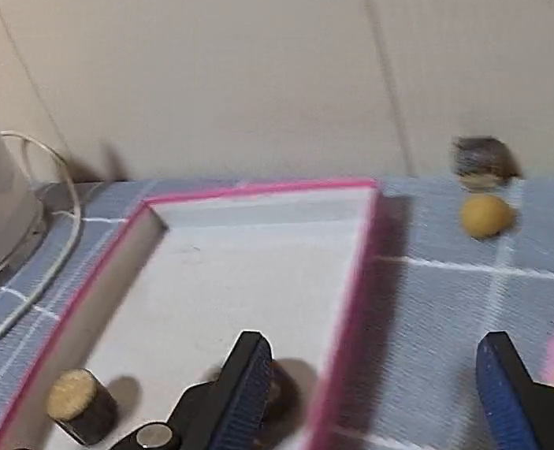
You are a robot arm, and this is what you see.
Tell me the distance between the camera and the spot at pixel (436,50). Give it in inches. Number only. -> 10.4
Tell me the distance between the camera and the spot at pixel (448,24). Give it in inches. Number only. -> 9.8
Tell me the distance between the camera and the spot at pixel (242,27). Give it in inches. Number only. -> 12.5
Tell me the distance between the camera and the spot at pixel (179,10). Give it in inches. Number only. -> 13.0
